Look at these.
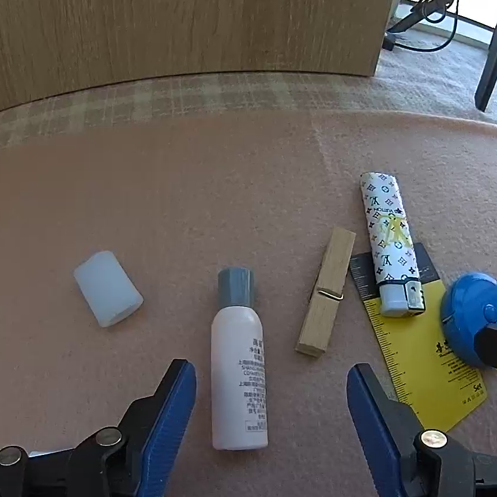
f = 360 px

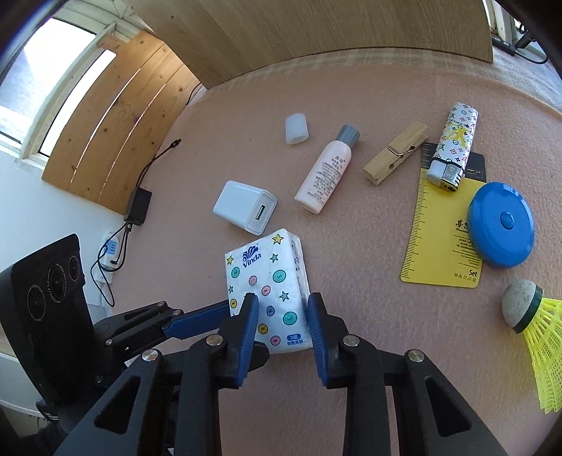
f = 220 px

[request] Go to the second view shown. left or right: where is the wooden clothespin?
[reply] right
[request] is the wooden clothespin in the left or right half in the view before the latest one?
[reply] right
